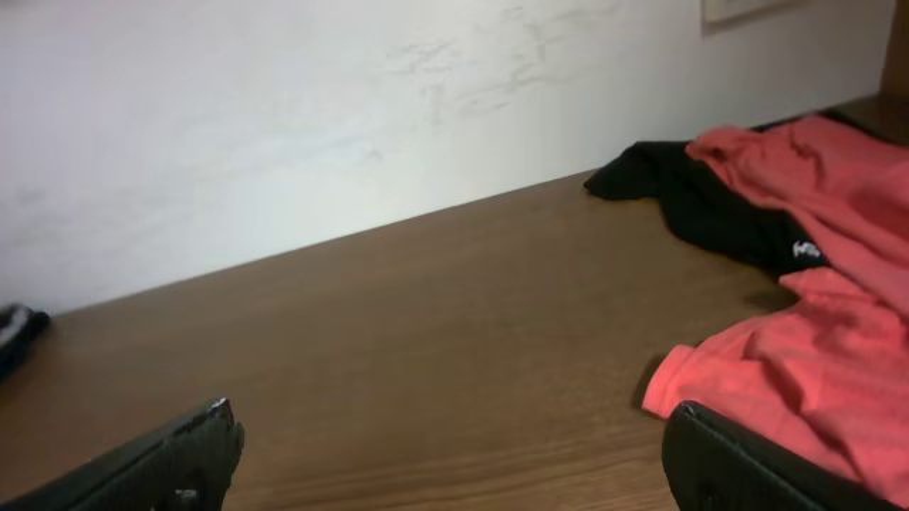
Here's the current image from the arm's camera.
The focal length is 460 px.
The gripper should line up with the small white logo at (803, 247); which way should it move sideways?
right

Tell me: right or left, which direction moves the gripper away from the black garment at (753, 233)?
left

